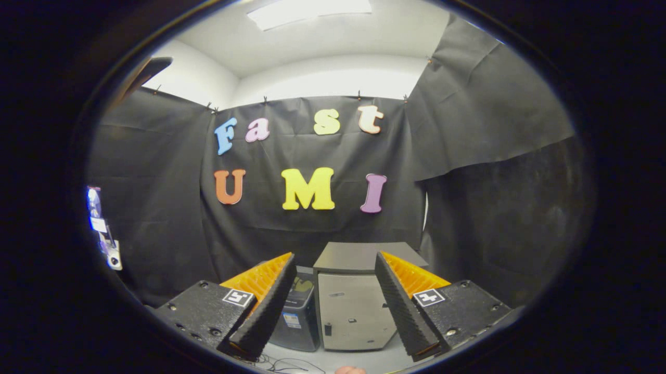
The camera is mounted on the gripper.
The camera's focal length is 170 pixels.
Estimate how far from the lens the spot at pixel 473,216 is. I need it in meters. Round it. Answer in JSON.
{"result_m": 0.57}
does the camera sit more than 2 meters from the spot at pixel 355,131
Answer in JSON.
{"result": false}
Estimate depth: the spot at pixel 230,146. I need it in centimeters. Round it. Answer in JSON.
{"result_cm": 104}
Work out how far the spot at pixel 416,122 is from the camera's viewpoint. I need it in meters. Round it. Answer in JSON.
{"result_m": 0.98}
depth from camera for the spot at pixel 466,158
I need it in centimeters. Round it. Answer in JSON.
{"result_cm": 56}
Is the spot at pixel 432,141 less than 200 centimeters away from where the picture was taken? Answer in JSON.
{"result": true}
